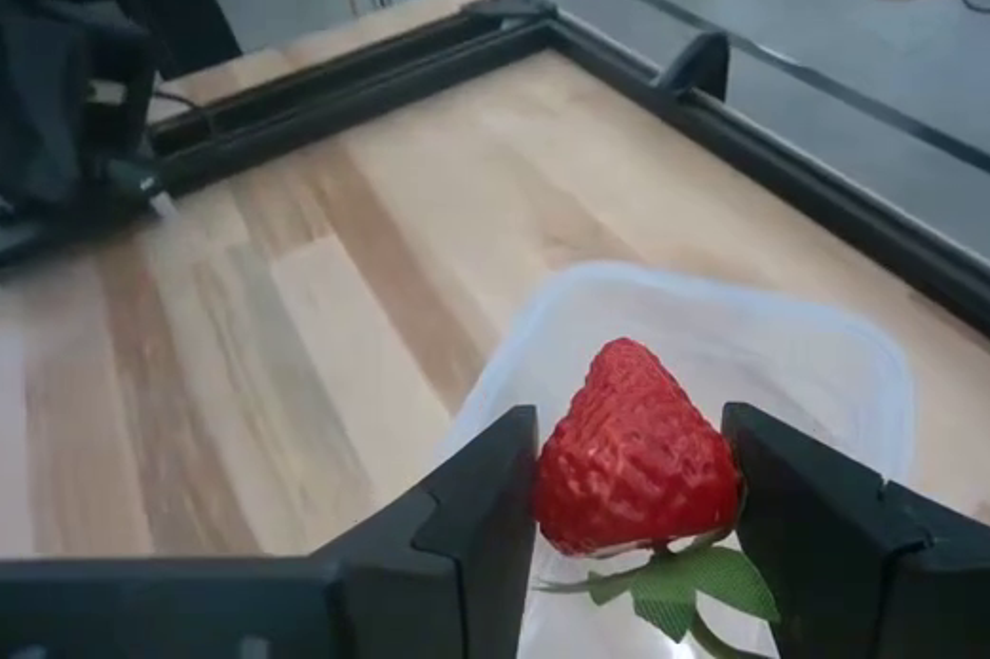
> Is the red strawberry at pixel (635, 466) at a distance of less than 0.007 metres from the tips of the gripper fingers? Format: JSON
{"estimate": false}
